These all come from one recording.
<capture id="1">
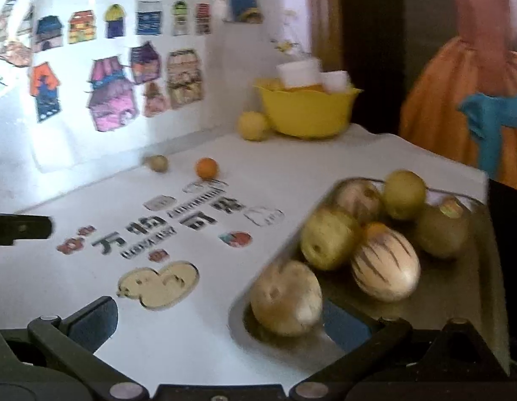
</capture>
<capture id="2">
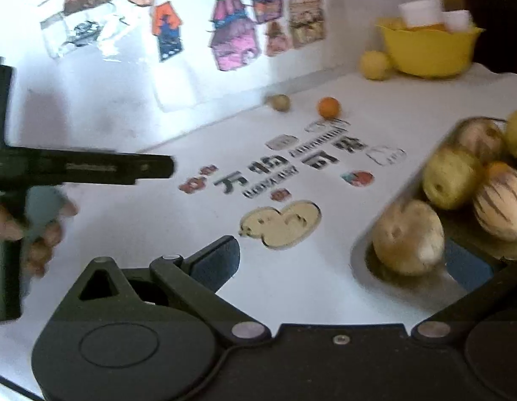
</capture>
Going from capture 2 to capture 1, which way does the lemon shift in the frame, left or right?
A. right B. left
B
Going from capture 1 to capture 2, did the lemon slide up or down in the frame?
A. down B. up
B
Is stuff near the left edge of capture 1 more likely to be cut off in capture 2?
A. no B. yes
A
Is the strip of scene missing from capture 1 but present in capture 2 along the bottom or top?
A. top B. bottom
B
